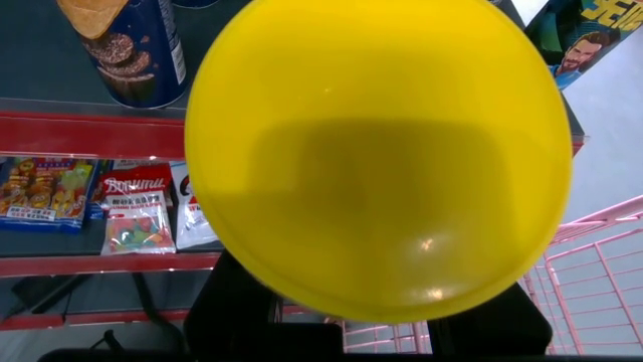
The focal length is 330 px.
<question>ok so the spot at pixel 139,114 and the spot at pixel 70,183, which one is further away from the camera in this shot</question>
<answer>the spot at pixel 70,183</answer>
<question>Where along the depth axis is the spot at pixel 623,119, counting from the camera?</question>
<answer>~2.028 metres</answer>
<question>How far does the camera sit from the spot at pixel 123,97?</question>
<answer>~0.261 metres</answer>
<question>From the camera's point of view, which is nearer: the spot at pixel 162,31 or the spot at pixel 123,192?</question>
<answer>the spot at pixel 162,31</answer>
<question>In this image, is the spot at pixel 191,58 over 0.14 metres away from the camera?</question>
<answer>yes</answer>
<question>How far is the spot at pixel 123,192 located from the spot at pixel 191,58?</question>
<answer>~0.431 metres</answer>
